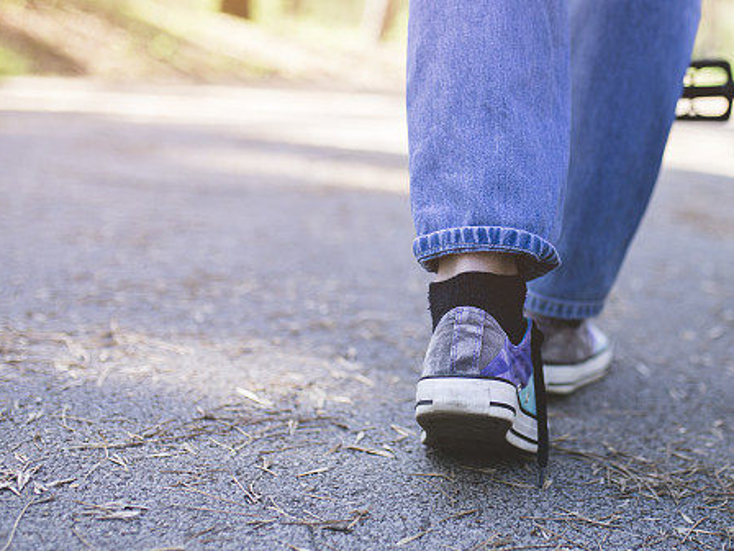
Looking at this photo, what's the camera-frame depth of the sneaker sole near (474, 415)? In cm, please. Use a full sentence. In this image, the depth of the sneaker sole near (474, 415) is roughly 94.4 cm.
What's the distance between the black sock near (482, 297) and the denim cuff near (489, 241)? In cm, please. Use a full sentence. Going straight from the black sock near (482, 297) to the denim cuff near (489, 241) covers 4.7 cm.
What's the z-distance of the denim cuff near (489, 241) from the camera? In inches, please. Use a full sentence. The denim cuff near (489, 241) is at a depth of 37.7 in.
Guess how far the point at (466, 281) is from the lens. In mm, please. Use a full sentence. The distance between the lens and the point at (466, 281) is 972 mm.
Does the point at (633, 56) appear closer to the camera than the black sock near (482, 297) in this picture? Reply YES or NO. NO
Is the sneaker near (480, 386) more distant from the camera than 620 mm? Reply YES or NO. YES
